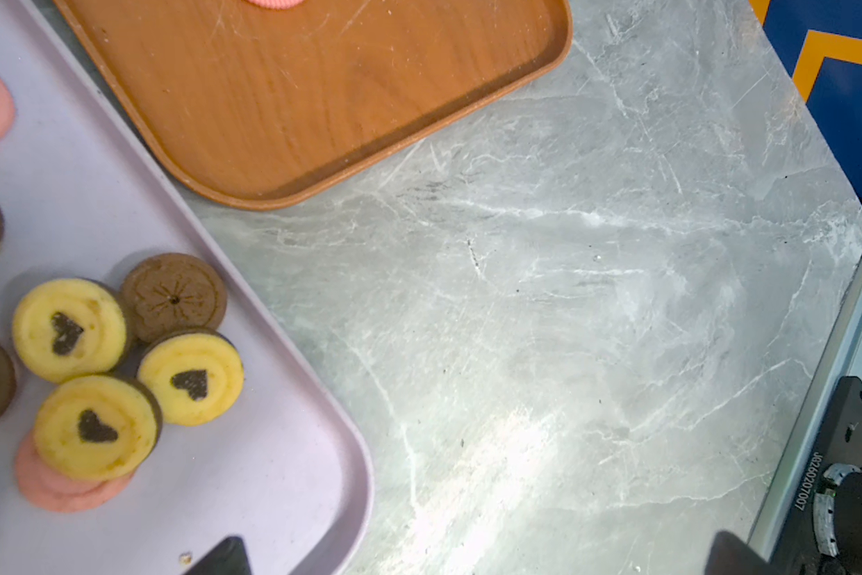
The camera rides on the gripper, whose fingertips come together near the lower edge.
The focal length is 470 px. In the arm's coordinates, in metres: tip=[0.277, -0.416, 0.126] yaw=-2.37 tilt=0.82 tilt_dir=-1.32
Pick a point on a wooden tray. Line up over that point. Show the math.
Wooden tray: pixel (267, 101)
Going straight down, the gripper lands at: (365, 488)
Error right in the picture ≈ -0.046 m
Error up in the picture ≈ 0.142 m
Picture right, in the arm's axes = (cos(yaw), sin(yaw)) = (cos(-2.37), sin(-2.37)) = (-0.717, -0.697)
Picture up, in the arm's axes = (-sin(yaw), cos(yaw)) = (0.697, -0.717)
Move = error right × picture right + error up × picture up = -0.046 × (-0.717, -0.697) + 0.142 × (0.697, -0.717) = (0.132, -0.070) m
Target = tip + move = (0.277, -0.416) + (0.132, -0.070) = (0.409, -0.486) m
Length of the move = √(0.132² + (-0.070)²) = 0.149 m
Lined up before the move (within 0.02 m)? 0.149 ≥ 0.02, so no
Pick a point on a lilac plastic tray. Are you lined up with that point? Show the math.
Lilac plastic tray: pixel (267, 475)
Going straight down, the gripper lands at: (365, 488)
Error right in the picture ≈ -0.033 m
Error up in the picture ≈ 0.006 m
Picture right, in the arm's axes = (cos(yaw), sin(yaw)) = (cos(-2.37), sin(-2.37)) = (-0.717, -0.697)
Picture up, in the arm's axes = (-sin(yaw), cos(yaw)) = (0.697, -0.717)
Move = error right × picture right + error up × picture up = -0.033 × (-0.717, -0.697) + 0.006 × (0.697, -0.717) = (0.028, 0.019) m
Target = tip + move = (0.277, -0.416) + (0.028, 0.019) = (0.305, -0.397) m
Length of the move = √(0.028² + 0.019²) = 0.034 m
Lined up (within 0.02 m)? 0.034 ≥ 0.02, so no
